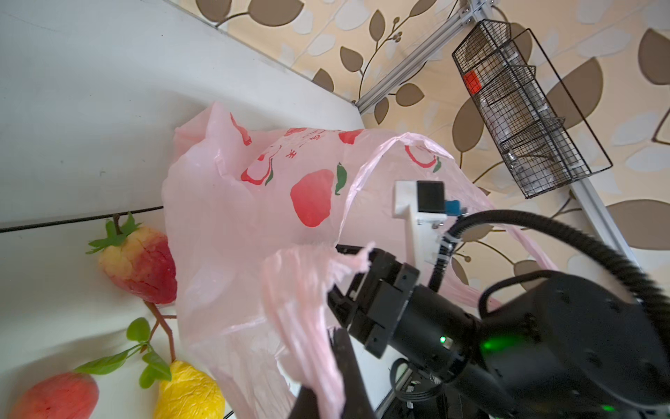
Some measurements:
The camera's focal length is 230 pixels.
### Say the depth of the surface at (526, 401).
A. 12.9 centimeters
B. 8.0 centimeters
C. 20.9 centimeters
A

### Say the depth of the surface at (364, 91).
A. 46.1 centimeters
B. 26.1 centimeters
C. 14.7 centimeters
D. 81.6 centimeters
D

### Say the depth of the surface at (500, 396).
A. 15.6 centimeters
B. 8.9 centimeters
A

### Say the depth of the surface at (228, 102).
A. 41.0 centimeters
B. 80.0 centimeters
A

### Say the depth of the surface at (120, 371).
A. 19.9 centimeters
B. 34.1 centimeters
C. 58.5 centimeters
A

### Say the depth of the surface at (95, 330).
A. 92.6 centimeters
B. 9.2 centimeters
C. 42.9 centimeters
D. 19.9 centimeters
D

